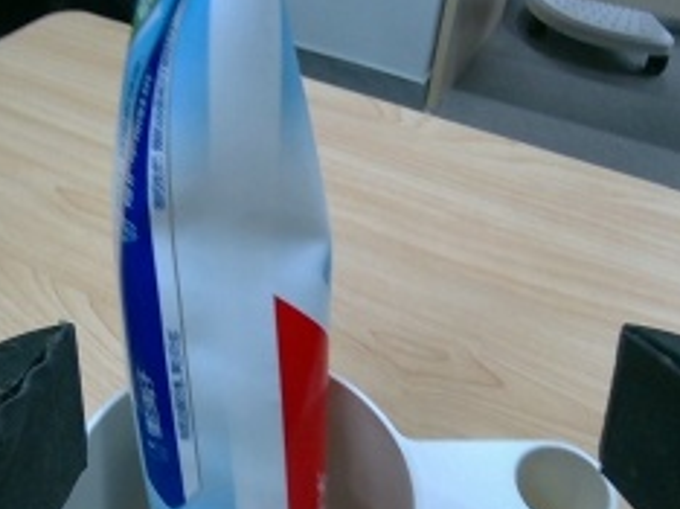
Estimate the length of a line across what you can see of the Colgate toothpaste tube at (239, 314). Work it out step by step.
Physical span ~ 3.9 cm
Edges: (126, 314), (326, 314)
Span in the image = 326 - 126 = 200 px
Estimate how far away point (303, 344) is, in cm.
12.6
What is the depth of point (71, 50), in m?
0.459
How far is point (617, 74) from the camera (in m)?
1.654
